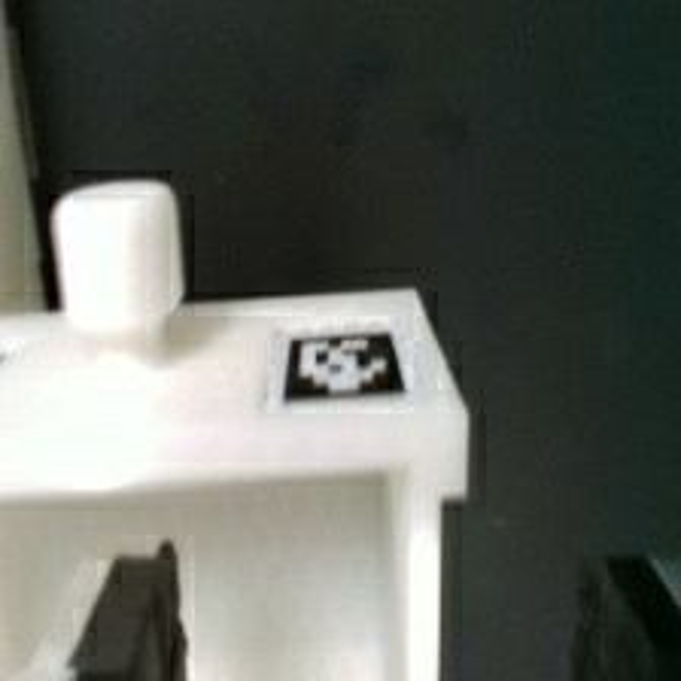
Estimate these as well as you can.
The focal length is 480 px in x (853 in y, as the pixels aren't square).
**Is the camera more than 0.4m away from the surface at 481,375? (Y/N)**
N

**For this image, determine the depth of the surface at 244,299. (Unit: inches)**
around 6.2in

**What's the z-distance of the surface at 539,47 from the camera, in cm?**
around 14.6cm

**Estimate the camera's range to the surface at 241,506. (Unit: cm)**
around 11.7cm

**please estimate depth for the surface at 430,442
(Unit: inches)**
around 2.7in

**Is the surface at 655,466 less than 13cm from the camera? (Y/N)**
N

